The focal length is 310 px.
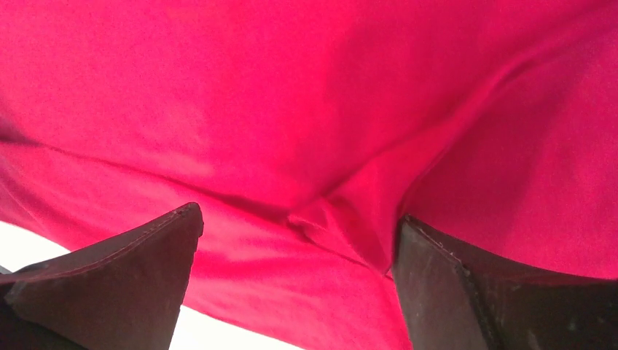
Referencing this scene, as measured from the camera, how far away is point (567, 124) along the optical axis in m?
0.106

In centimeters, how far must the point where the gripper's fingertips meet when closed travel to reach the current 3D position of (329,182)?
2.2

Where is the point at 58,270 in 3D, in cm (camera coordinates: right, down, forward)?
(-5.7, 2.2, 7.1)

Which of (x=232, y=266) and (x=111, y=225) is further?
(x=111, y=225)

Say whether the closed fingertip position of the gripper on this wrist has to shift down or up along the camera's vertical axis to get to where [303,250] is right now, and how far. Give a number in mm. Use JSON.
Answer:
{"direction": "down", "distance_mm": 24}

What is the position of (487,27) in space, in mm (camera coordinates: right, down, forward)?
(62, -49, 105)

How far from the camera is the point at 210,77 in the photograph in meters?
0.158

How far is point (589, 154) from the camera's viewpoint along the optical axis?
10.7 cm

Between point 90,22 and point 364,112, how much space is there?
0.166 metres

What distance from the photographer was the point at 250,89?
0.151 metres

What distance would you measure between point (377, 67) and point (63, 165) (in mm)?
256

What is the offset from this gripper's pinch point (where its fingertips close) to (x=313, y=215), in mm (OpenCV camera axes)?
(10, 3, 9)

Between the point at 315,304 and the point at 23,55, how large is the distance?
10.06 inches

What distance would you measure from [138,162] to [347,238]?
0.151 meters

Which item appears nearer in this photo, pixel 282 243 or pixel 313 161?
pixel 313 161

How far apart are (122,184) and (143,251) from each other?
0.156m

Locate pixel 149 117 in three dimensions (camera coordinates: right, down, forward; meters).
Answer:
(-0.095, -0.034, 0.189)

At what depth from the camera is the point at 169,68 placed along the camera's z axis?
16.7 cm

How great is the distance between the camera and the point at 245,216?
0.177 m

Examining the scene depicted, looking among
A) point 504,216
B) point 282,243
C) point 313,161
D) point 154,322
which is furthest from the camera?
point 282,243

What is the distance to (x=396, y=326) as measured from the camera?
0.168 metres

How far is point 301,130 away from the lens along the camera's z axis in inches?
5.82

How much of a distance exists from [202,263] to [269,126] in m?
0.118

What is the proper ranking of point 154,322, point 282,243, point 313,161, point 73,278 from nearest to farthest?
point 73,278
point 154,322
point 313,161
point 282,243

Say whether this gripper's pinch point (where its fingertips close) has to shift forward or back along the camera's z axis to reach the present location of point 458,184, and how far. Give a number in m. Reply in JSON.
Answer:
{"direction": "back", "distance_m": 0.021}

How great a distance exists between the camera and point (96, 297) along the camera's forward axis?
7.5 cm
